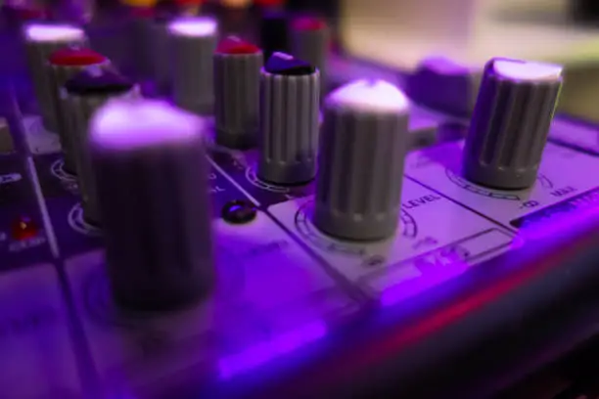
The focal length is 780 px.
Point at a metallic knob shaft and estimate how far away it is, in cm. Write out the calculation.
Location: (153, 202)
Edges: (139, 99), (168, 308)
Apparent span = √((168 - 139)² + (308 - 99)²) = 211 px
True span ≈ 1.6 cm
Distance = focal length · true span / apparent span = 780 · 1.6 / 211 = 5.9 cm
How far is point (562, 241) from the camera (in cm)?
7.3
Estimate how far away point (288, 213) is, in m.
0.078
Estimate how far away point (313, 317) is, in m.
0.064
